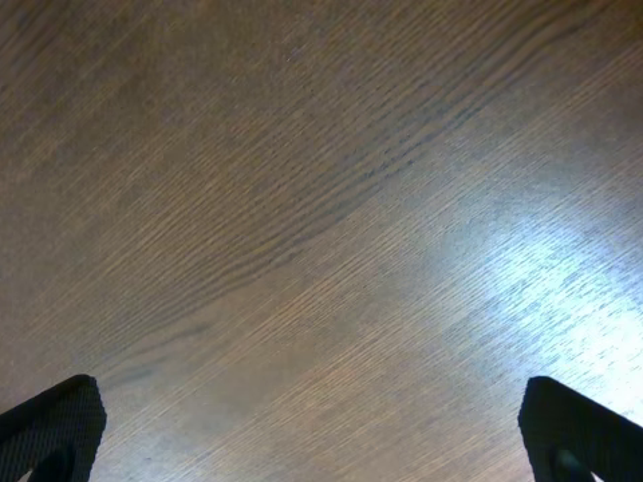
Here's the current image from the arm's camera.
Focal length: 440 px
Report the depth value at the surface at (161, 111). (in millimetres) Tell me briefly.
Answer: Approximately 228 millimeters.
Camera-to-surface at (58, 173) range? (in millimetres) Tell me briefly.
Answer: The surface at (58, 173) sits about 236 millimeters away.
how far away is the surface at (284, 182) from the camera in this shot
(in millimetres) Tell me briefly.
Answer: The surface at (284, 182) sits about 243 millimeters away.
